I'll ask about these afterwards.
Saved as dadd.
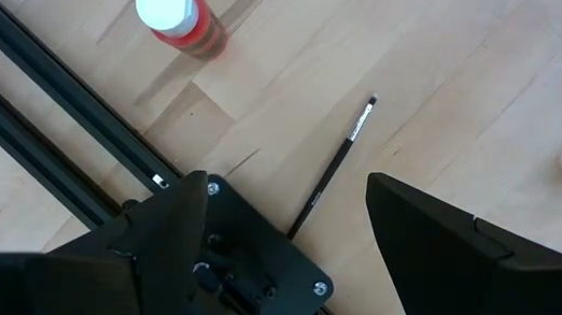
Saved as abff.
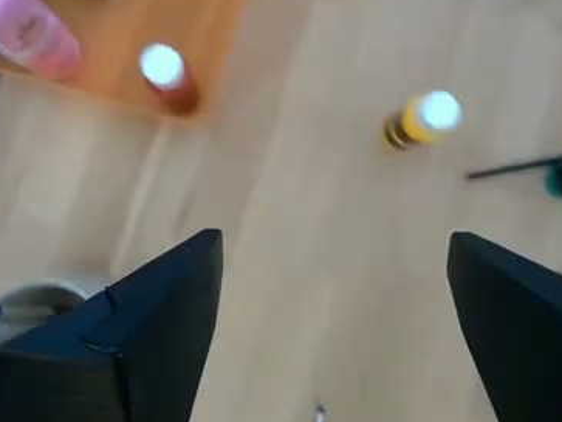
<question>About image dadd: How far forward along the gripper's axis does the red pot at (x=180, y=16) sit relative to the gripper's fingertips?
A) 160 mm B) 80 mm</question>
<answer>B</answer>
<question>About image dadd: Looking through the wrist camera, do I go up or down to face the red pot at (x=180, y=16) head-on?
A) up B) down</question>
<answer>A</answer>
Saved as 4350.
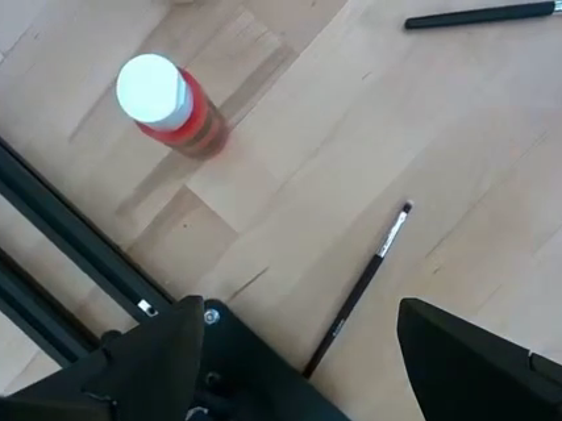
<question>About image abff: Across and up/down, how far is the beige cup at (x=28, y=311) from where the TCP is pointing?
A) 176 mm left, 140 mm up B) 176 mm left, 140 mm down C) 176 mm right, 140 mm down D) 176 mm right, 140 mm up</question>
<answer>B</answer>
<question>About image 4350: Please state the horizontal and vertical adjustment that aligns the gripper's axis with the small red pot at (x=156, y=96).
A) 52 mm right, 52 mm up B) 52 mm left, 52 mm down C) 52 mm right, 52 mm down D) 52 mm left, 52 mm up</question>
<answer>D</answer>
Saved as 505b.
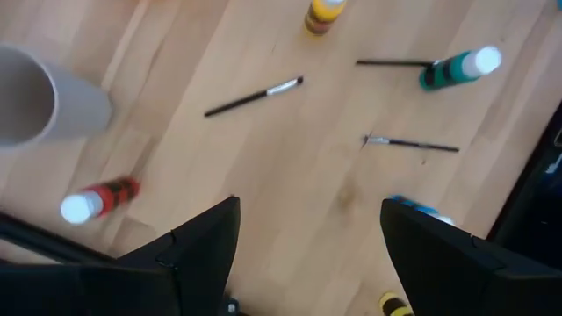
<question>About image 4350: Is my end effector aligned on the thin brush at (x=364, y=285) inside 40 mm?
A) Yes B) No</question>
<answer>B</answer>
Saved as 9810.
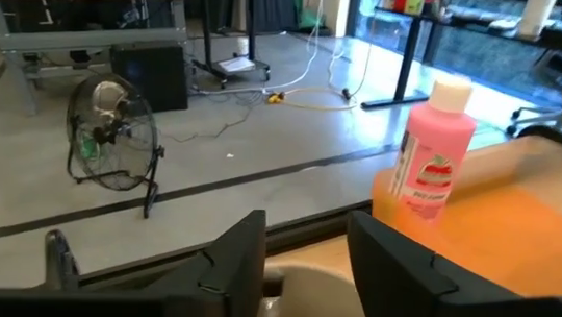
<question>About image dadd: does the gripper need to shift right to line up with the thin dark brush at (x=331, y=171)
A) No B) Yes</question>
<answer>B</answer>
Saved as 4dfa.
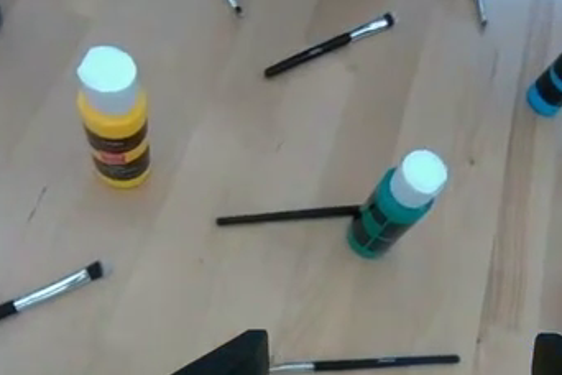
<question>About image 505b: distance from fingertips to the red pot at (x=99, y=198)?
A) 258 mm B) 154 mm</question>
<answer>A</answer>
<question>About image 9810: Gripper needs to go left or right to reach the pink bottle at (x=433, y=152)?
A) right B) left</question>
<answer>A</answer>
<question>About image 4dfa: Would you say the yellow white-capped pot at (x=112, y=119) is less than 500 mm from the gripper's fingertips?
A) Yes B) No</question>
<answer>A</answer>
